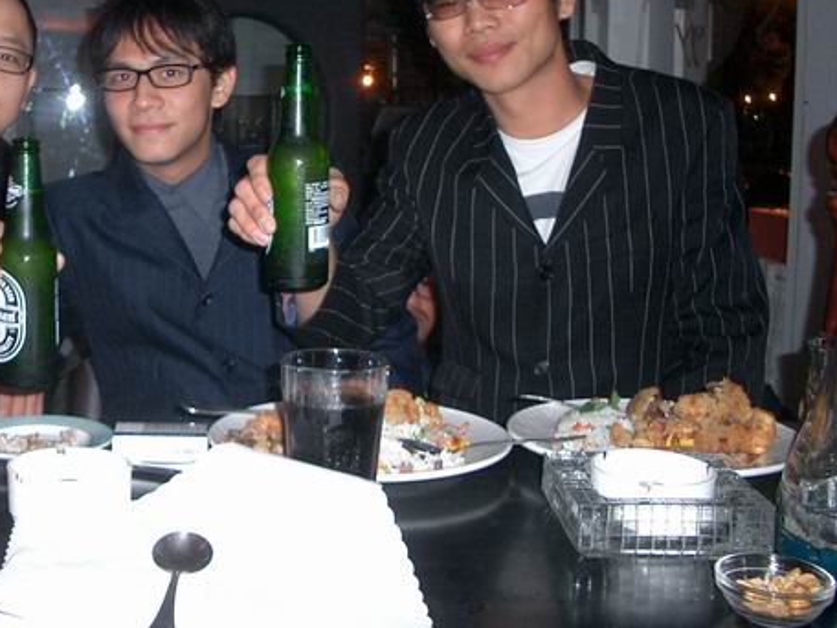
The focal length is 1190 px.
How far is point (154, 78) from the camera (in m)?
1.546
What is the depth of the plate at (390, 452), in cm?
108.1
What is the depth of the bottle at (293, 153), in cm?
112.5
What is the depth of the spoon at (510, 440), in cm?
105.4
